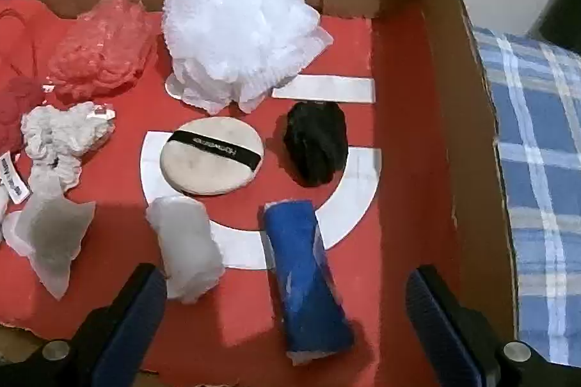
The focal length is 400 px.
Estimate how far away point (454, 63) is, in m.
0.179
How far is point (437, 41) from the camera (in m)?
0.207
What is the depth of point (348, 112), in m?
0.235
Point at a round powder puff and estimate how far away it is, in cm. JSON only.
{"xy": [214, 155], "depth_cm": 20.2}
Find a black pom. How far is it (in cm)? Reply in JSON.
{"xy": [316, 143], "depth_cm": 18.2}
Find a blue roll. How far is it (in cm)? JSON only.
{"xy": [306, 283], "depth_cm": 16.6}
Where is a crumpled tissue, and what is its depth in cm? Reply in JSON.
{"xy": [52, 231], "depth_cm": 17.5}
